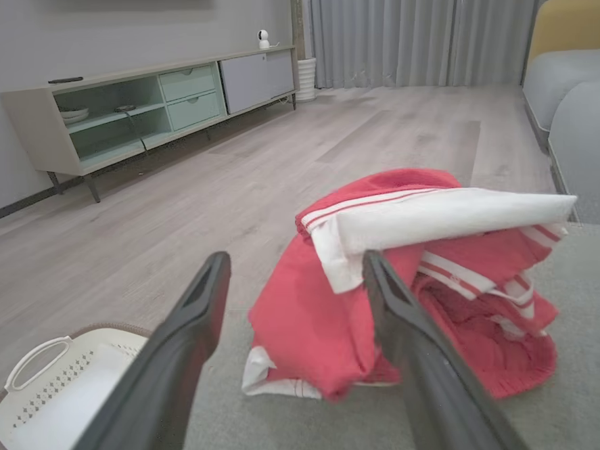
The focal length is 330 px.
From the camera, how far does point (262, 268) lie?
957 millimetres

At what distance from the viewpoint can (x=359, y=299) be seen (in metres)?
0.181

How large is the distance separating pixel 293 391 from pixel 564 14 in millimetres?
2916

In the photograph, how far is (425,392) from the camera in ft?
0.206

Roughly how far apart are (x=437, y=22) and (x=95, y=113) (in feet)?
9.974

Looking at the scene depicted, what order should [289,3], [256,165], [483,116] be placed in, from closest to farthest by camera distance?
[256,165], [483,116], [289,3]

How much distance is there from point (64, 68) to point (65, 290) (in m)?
1.272

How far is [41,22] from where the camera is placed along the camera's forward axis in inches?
58.47

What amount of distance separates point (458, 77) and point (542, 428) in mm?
3690

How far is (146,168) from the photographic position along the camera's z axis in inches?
73.91

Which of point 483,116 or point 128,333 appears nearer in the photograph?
point 128,333

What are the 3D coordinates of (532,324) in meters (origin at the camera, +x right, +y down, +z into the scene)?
(0.130, 0.056, 0.182)

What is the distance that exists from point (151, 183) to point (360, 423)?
170.8cm

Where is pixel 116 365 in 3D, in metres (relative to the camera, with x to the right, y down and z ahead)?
(-0.342, 0.261, 0.596)

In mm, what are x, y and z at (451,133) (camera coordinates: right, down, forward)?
(867, -522, 1907)

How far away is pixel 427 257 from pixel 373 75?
12.475 ft

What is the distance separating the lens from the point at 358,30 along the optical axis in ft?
11.306

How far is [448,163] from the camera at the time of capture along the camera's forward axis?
5.019 feet

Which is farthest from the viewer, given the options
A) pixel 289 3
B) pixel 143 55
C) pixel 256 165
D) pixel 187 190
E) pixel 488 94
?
pixel 289 3

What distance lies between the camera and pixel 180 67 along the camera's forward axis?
1.761 metres

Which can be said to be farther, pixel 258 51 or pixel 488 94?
pixel 488 94

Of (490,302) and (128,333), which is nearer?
(490,302)

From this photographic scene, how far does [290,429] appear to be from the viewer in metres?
0.200
